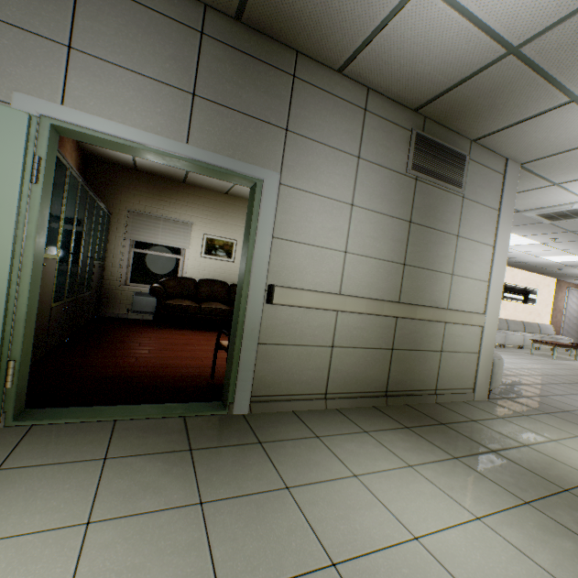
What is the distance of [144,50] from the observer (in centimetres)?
217

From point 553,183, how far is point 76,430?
6603 mm

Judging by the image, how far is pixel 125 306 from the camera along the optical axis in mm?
6608

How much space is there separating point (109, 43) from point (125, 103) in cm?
40

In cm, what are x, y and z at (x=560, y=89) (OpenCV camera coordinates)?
(247, -182, 269)

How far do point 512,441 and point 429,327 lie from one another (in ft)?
4.37

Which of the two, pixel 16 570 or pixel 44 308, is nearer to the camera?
pixel 16 570

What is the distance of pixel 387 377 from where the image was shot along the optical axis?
3.35 meters

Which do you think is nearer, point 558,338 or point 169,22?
point 169,22

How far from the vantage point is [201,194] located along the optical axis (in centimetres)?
715

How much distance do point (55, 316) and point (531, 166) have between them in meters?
6.42

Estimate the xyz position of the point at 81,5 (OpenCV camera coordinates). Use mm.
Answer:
(-1419, -1934, 2003)

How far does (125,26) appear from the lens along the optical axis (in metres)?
2.12

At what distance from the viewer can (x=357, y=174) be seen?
302cm

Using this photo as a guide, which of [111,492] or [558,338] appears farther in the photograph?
[558,338]

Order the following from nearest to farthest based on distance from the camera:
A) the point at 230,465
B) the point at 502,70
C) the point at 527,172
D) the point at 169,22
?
the point at 230,465 < the point at 169,22 < the point at 502,70 < the point at 527,172

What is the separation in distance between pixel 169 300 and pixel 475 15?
234 inches

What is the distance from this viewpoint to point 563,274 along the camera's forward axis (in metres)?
12.4

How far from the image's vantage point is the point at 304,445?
2.24 metres

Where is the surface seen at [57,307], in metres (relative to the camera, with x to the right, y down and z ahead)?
(-2.71, 0.22, 3.41)

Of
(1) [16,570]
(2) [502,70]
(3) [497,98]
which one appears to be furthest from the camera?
(3) [497,98]

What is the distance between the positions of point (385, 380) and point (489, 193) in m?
2.83

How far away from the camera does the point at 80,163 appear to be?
5.59 metres
